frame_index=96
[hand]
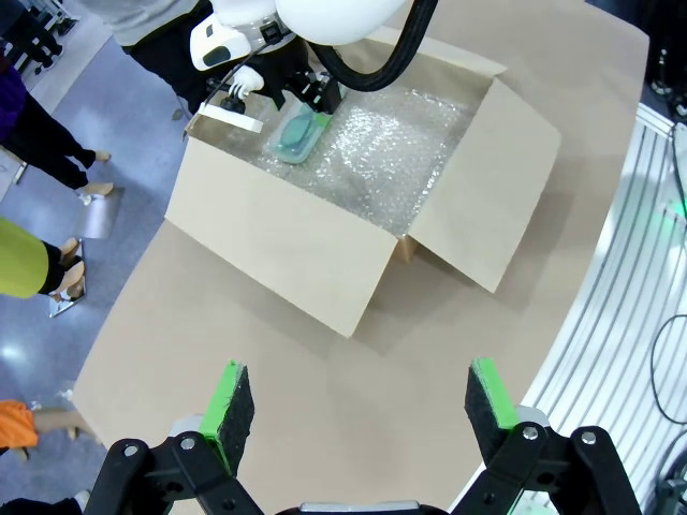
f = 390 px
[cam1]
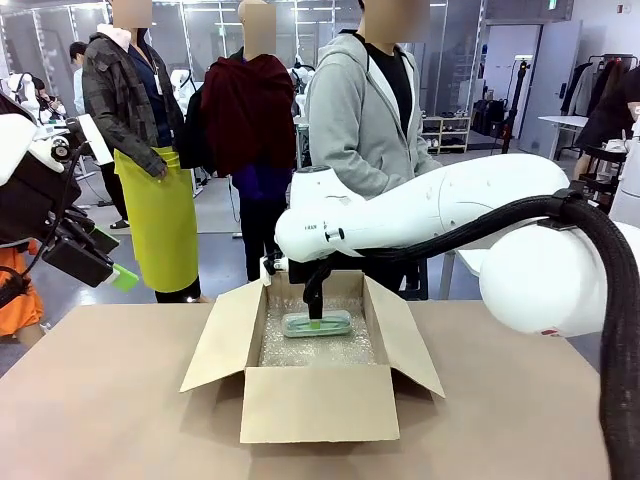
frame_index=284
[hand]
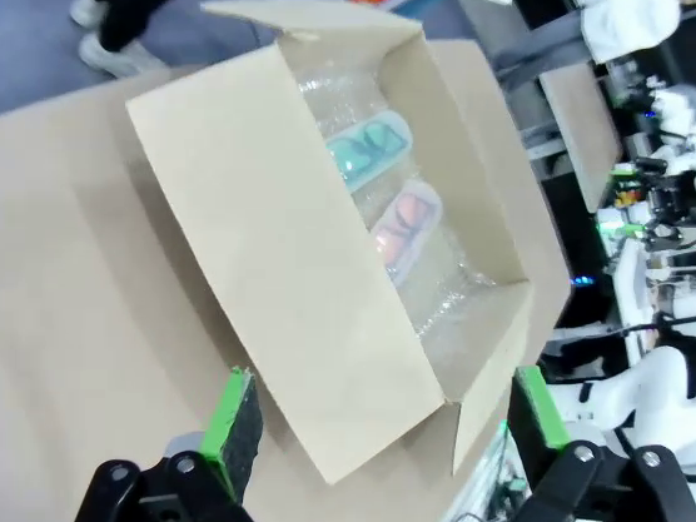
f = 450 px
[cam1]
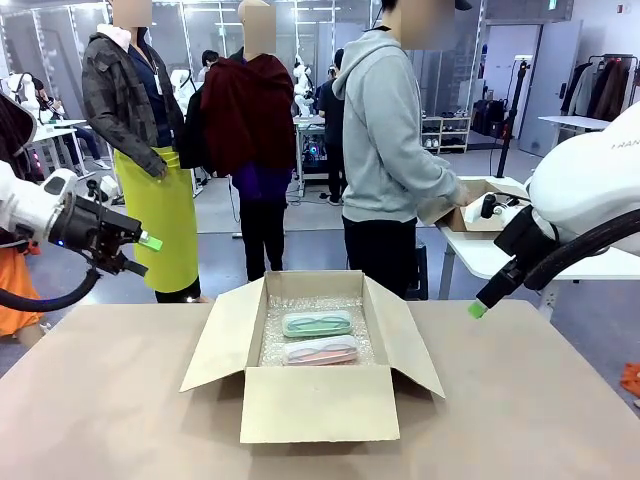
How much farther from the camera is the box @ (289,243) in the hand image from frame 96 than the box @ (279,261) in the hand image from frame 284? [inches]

5.0 inches.

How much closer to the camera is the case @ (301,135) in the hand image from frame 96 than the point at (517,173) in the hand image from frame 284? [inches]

11.6 inches.

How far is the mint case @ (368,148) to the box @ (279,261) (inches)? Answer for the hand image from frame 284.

~8.4 inches.

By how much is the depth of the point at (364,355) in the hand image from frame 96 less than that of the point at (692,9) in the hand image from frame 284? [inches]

92.6 inches.

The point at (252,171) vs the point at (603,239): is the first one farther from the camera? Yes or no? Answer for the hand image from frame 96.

No.

